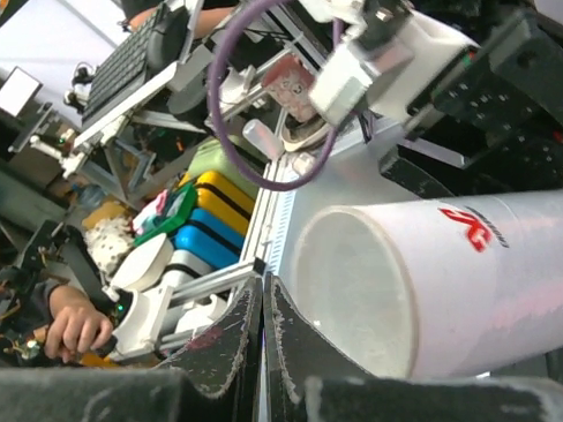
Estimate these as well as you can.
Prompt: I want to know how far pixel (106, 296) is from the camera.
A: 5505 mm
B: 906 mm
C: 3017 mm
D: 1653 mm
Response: B

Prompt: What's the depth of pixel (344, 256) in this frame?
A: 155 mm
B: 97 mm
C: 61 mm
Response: A

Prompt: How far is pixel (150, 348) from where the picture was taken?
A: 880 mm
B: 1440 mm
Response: A

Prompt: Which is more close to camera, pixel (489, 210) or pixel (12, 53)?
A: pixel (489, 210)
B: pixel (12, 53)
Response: A

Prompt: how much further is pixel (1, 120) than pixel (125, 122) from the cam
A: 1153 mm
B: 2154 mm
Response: B

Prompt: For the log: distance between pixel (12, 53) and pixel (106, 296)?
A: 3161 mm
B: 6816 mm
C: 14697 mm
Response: A

